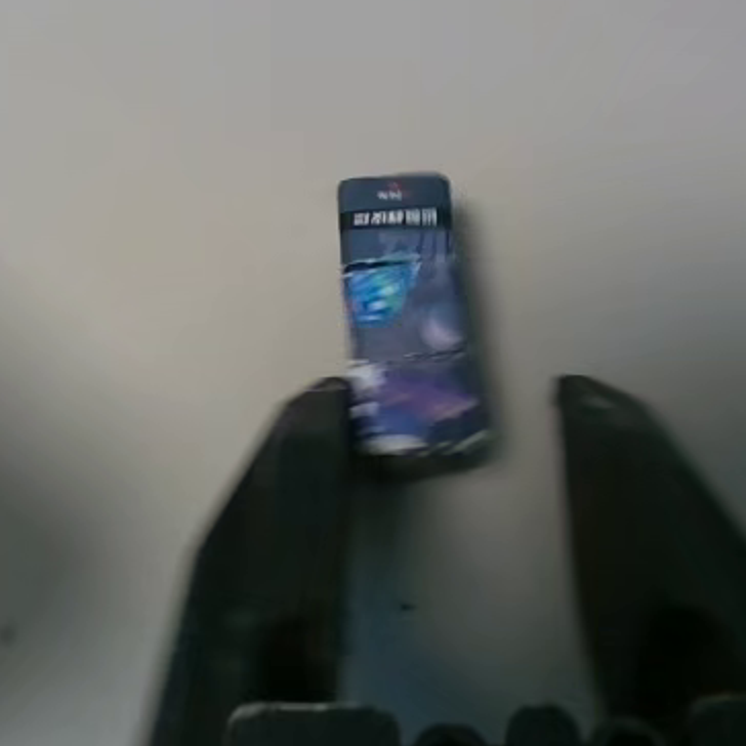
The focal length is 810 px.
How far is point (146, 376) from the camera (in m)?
0.114
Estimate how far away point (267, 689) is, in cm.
7.0
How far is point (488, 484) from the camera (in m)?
0.111
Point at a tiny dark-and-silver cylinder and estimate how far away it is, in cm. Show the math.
Position in the image: (406, 310)
Edge pixels: (400, 178), (429, 471)
Span in the image = √((429 - 400)² + (471 - 178)²) = 294 px
Actual span ≈ 4.0 cm
Distance from the camera = focal length × actual span / span in the image = 810 × 4.0 / 294 = 11.0 cm
